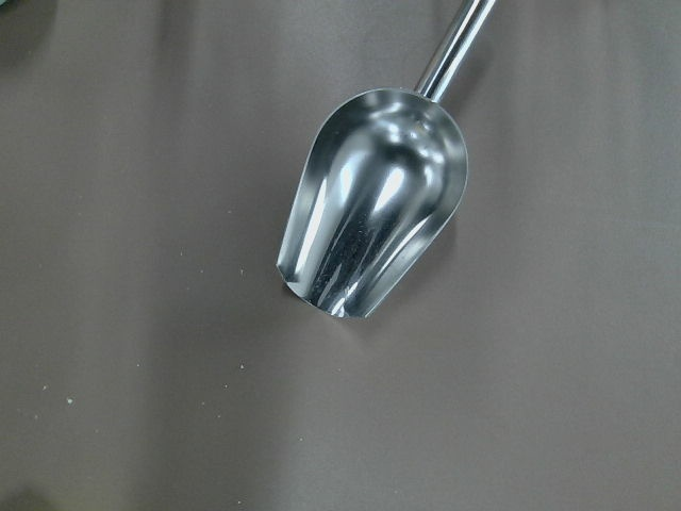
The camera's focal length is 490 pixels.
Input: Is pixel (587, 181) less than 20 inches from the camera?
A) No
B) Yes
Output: B)
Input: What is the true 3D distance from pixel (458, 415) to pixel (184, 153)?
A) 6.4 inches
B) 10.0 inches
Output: B)
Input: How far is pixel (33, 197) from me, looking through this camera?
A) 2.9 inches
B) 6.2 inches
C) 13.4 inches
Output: C)
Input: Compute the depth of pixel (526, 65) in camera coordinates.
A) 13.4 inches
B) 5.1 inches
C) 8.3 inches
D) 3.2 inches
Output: A)
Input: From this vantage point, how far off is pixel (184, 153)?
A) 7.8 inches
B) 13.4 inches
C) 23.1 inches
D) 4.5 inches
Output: B)
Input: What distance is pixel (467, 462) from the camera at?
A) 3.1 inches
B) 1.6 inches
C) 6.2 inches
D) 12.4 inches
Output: D)
